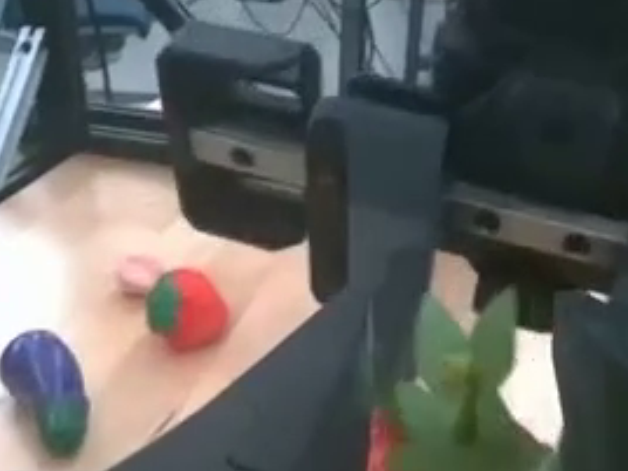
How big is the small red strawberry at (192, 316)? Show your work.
Physical size ≈ 4.8 cm
Edge pixels: (157, 281), (216, 340)
Size in the image = sqrt((216 - 157)^2 + (340 - 281)^2) = 83 px
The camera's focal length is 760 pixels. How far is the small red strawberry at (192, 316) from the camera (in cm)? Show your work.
Depth = focal length * physical size / size in the image = 760 * 4.8 / 83 = 44.0 cm
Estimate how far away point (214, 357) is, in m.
0.435
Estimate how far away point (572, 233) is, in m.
0.163
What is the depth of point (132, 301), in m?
0.480
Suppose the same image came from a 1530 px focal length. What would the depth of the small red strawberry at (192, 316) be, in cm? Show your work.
Depth = focal length * physical size / size in the image = 1530 * 4.8 / 83 = 88.5 cm
